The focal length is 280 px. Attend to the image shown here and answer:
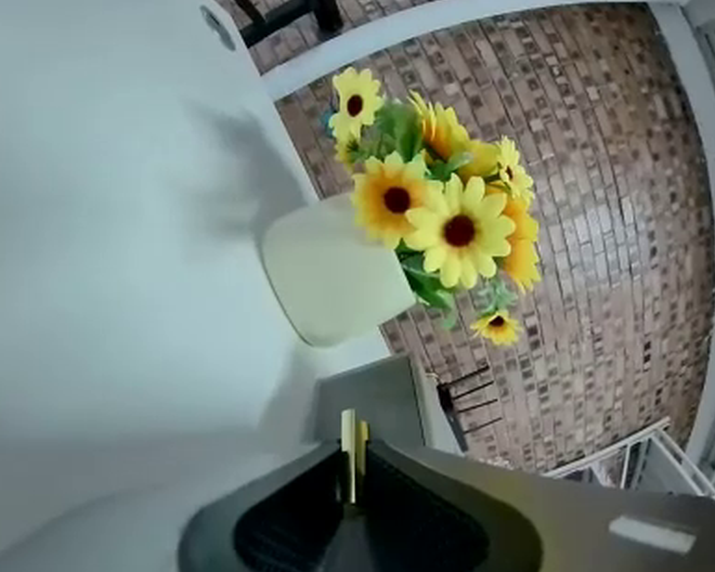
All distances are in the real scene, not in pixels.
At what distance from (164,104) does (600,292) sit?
1416 mm

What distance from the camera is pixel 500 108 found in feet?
2.806

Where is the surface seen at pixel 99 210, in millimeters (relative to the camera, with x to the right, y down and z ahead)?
(-90, -28, 77)

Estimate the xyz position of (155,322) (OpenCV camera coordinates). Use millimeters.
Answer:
(-71, 12, 85)

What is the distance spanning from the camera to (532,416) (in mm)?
1151

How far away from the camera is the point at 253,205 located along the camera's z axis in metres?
0.187

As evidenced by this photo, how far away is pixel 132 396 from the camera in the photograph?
0.219ft

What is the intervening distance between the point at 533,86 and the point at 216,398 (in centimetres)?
126.5

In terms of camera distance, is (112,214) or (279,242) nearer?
(112,214)

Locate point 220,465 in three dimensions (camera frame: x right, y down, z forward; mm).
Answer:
(-50, 64, 83)

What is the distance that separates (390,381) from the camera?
132mm

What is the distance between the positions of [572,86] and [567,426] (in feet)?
5.074

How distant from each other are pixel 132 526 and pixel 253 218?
17.3cm

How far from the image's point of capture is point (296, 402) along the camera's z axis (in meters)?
0.141

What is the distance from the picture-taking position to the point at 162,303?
0.091 m

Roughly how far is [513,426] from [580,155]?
4.044 feet

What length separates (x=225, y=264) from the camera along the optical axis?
136mm

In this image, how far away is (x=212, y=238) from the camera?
133mm

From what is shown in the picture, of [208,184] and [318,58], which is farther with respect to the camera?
[318,58]

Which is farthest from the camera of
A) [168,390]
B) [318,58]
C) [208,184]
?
[318,58]

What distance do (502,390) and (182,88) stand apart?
4.543 feet

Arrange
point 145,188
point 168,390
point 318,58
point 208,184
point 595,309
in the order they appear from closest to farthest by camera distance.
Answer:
1. point 168,390
2. point 145,188
3. point 208,184
4. point 318,58
5. point 595,309

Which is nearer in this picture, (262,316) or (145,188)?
(145,188)
